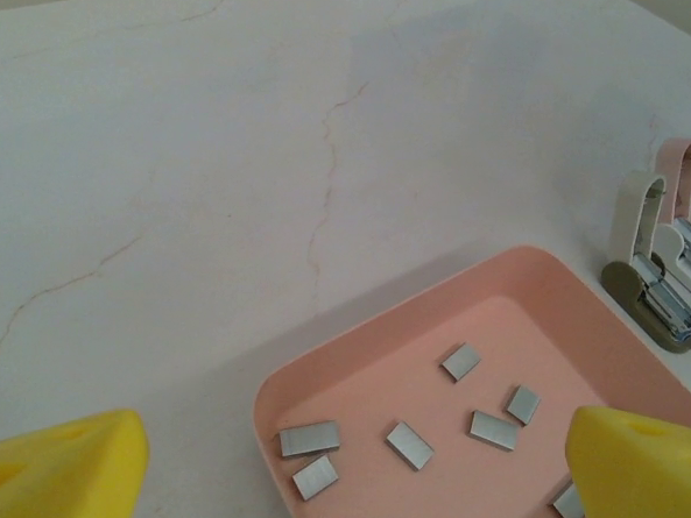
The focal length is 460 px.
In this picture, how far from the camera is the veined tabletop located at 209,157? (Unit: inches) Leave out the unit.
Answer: 12.5
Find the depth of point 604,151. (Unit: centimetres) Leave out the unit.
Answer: 37.6
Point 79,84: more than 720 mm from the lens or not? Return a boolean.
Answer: false
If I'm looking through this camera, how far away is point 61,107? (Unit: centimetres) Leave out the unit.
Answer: 32.9
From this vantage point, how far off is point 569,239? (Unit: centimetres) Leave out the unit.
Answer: 31.5
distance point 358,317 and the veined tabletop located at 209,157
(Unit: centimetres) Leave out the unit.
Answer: 15.6
